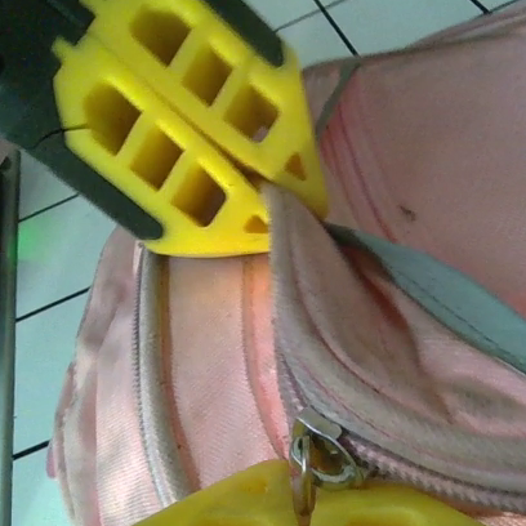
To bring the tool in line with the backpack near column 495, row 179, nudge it right.
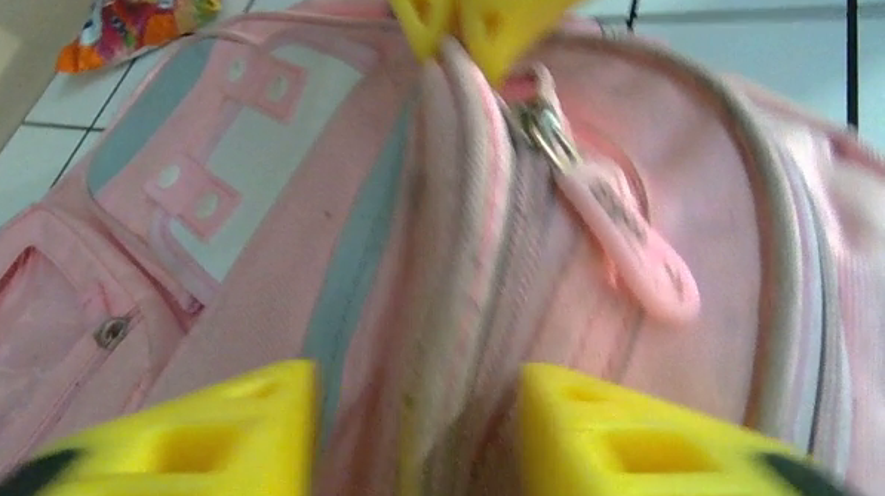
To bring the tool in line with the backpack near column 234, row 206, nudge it left.
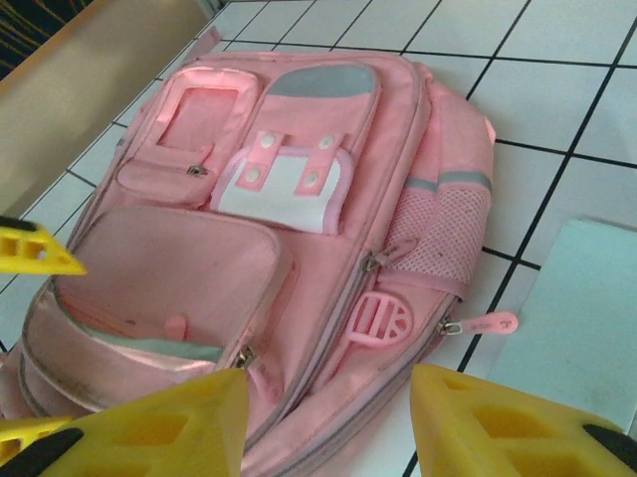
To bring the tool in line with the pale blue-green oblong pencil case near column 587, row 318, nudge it right.
